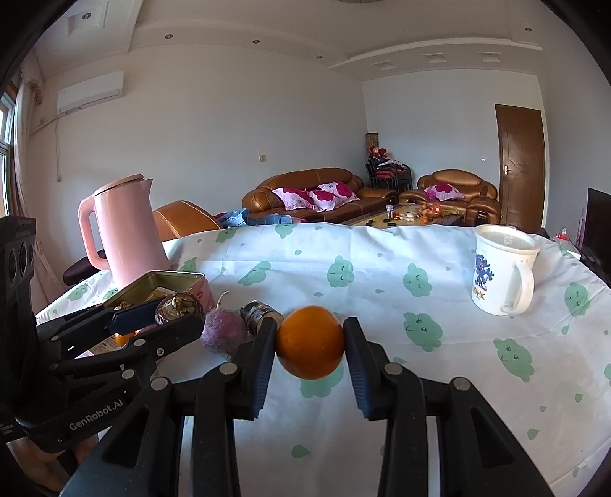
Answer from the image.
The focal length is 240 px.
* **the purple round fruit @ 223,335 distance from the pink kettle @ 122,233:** 0.33 meters
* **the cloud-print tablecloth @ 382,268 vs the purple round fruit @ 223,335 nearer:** the purple round fruit
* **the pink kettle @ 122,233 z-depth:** 0.34 meters
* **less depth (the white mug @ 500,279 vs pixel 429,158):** the white mug @ 500,279
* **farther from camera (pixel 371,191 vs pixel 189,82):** pixel 371,191
